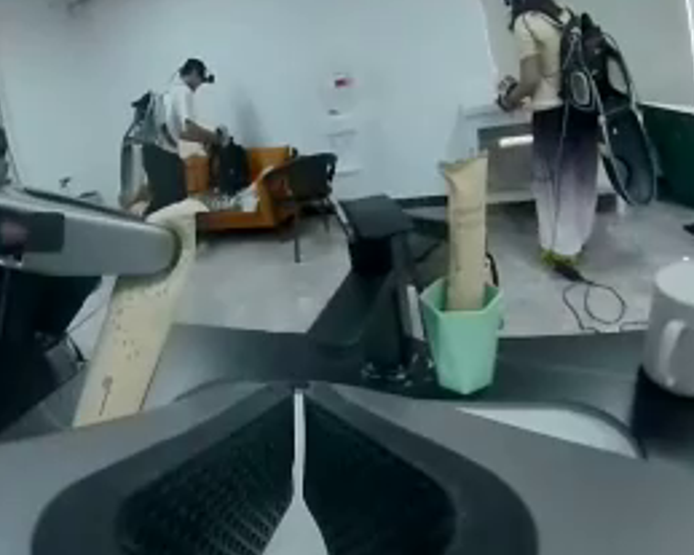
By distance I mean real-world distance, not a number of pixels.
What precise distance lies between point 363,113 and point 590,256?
181.4cm

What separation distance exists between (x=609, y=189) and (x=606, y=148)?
746 mm

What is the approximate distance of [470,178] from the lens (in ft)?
1.074

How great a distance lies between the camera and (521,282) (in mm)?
1943

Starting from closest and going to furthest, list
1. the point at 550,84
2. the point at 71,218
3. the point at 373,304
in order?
the point at 71,218
the point at 373,304
the point at 550,84

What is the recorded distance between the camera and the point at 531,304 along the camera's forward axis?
1772mm

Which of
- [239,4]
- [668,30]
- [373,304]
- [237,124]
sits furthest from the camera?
[237,124]

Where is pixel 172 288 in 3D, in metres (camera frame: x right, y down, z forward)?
(-0.093, 0.008, 0.208)

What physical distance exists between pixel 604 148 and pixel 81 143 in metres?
4.571

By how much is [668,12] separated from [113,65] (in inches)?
192.76

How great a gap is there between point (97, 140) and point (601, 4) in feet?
16.045

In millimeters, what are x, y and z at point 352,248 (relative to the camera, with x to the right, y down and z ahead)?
(5, -26, 366)

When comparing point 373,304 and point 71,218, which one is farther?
point 373,304

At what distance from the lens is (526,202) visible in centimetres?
281.4

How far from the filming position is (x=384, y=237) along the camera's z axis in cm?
31.7

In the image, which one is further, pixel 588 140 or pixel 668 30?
pixel 668 30

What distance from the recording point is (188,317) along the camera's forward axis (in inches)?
86.13

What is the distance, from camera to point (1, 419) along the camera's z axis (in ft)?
3.668

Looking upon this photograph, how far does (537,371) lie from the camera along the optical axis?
1.277 ft

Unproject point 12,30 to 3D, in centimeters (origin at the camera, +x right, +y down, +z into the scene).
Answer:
(-323.9, -222.1, 264.5)

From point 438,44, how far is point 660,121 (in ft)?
5.238

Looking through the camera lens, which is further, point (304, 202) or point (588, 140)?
point (304, 202)

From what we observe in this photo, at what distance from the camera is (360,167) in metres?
2.852
